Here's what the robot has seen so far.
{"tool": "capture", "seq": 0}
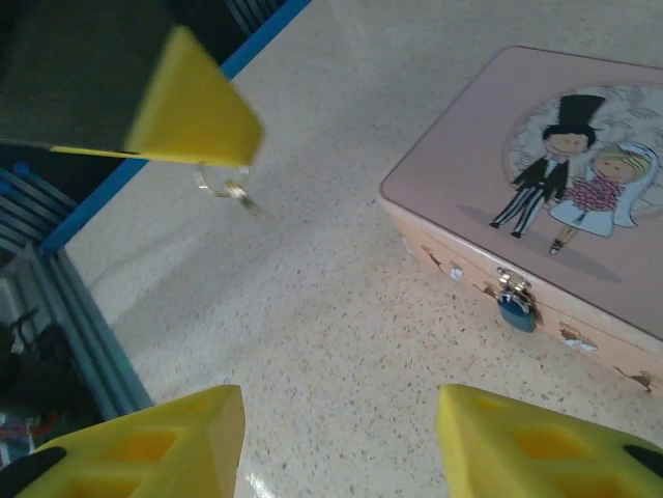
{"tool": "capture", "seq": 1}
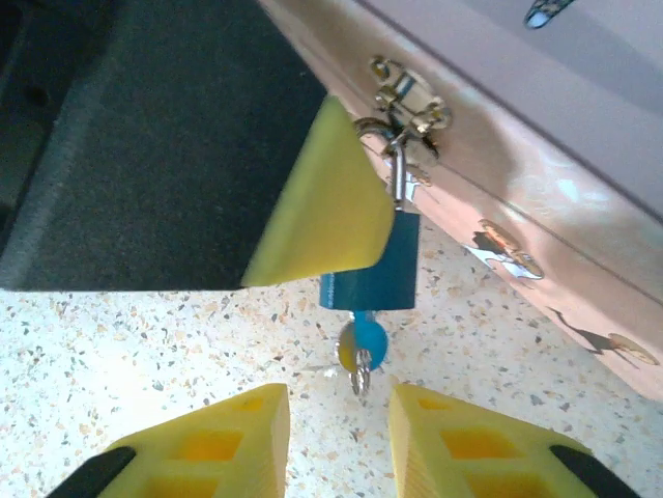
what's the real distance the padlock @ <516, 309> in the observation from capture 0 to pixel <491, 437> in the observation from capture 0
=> 0.229 m
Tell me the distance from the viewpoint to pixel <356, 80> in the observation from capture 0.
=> 0.534 m
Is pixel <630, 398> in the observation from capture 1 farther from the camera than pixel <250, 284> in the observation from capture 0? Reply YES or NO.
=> NO
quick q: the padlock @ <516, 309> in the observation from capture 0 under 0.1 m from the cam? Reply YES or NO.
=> NO
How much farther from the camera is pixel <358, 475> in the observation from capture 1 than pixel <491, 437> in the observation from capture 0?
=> 0.078 m
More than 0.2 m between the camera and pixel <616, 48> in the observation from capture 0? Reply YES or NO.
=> YES
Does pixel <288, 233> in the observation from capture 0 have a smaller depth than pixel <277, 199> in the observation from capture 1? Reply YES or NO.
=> NO
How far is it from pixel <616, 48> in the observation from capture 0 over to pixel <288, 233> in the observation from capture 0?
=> 0.379 m
